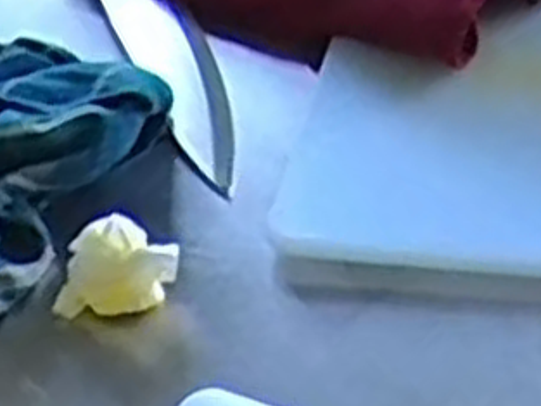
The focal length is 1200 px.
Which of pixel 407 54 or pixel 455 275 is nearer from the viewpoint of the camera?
pixel 455 275

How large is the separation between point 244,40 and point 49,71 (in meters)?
0.112

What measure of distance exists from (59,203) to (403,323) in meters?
0.162

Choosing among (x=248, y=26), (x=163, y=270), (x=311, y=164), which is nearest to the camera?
(x=163, y=270)

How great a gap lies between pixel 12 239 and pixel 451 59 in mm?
215

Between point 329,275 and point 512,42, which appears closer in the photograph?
point 329,275

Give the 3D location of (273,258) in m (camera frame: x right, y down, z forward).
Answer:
(0.002, 0.023, 0.491)

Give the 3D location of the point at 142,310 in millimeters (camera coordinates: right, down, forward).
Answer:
(-51, 43, 480)

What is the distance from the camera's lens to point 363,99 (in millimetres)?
559

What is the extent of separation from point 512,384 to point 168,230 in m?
0.170

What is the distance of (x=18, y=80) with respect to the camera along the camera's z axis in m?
0.537

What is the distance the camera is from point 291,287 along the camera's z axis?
1.587ft

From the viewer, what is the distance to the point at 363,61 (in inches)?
22.77

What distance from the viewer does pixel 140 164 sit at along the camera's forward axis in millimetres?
556

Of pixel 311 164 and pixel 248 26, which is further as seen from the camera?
pixel 248 26

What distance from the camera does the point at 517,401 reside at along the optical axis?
1.423 ft

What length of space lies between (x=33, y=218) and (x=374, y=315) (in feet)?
0.492

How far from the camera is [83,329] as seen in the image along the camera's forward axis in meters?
0.484

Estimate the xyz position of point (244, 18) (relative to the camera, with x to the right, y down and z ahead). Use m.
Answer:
(-0.013, -0.095, 0.618)

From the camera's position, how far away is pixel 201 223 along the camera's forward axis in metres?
0.519

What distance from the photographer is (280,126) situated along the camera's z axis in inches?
21.84

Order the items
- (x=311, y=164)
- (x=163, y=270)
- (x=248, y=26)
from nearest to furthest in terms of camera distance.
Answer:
(x=163, y=270) < (x=311, y=164) < (x=248, y=26)

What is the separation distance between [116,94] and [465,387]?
195 mm
